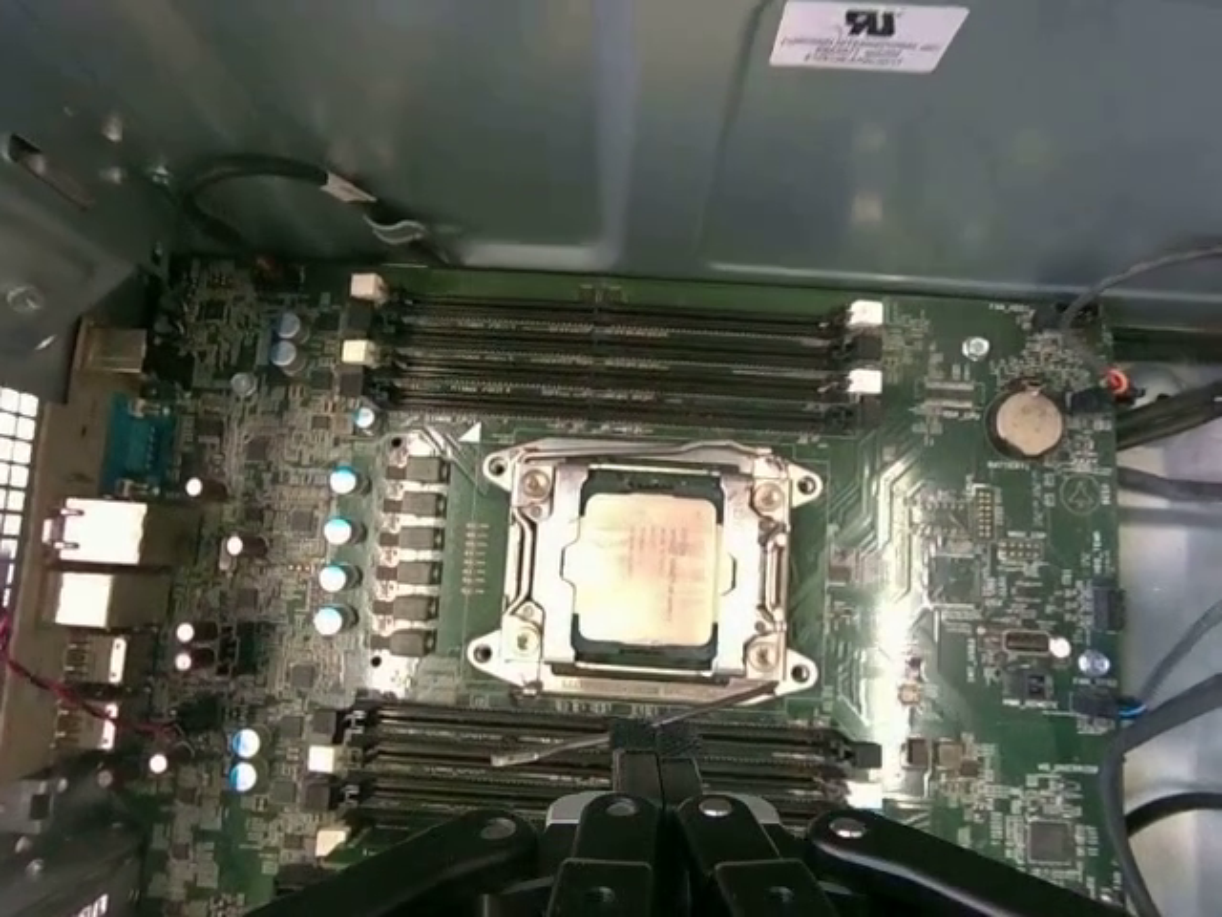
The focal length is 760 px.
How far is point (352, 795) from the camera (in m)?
0.21
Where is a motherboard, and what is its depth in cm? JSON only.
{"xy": [516, 514], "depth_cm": 22.8}
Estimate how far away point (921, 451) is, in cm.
23.5
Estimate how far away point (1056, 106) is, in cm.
14.6
